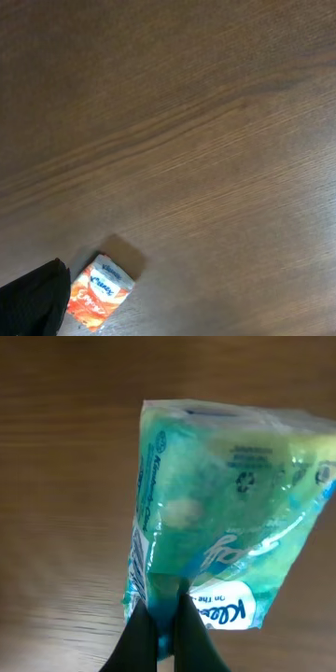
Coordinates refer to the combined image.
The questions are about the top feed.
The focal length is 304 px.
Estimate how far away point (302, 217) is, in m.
0.315
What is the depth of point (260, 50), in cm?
27.5
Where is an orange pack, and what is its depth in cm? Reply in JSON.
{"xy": [100, 291], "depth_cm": 33.6}
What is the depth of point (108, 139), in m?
0.308
